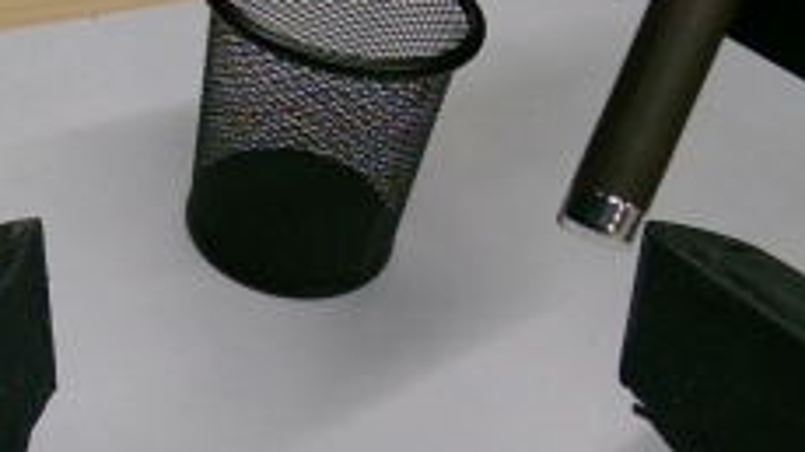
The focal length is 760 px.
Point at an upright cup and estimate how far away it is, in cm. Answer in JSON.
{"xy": [337, 127], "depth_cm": 22.7}
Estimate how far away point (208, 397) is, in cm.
24.1
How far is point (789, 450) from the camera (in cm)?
7.6
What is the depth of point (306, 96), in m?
0.220
